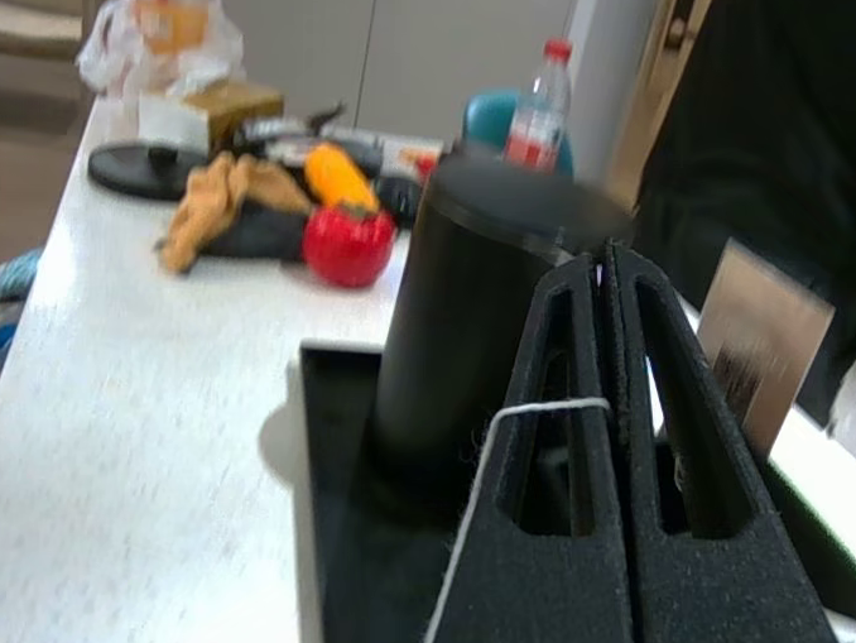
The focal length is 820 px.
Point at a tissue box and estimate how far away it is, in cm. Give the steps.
Location: (192, 121)
Endpoints: (139, 128), (283, 105)
Apparent size = sqrt((283 - 139)^2 + (128 - 105)^2) = 146 px
Real size: about 16.0 cm
Distance from the camera = focal length * real size / apparent size = 820 * 16.0 / 146 = 89.9 cm
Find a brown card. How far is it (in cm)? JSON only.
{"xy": [764, 317], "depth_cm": 49.5}
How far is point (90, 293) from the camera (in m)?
0.612
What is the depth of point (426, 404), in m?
0.434
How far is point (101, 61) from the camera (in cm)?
90.9
